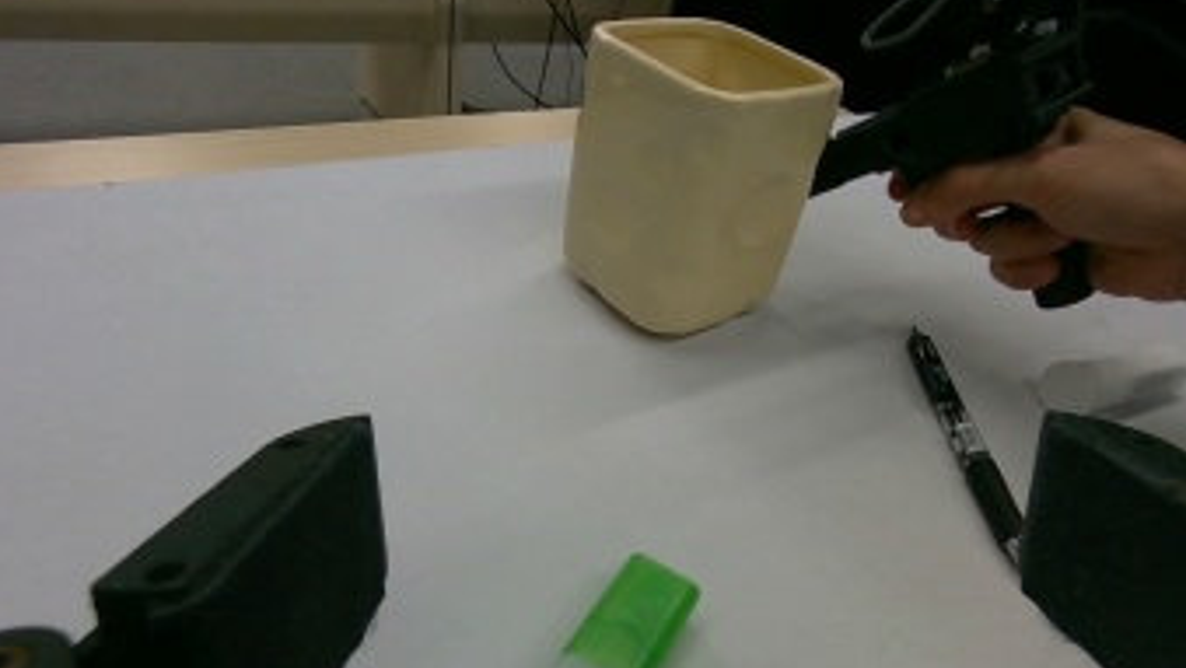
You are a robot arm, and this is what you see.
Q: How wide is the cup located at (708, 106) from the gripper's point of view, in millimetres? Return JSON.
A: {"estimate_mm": 96}
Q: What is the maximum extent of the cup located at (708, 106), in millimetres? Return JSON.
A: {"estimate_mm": 137}
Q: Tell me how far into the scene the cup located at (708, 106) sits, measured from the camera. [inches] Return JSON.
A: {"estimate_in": 10.4}
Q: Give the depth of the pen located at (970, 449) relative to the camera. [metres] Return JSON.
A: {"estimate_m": 0.303}
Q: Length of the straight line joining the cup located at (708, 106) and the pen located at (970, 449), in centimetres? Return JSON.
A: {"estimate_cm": 16.9}
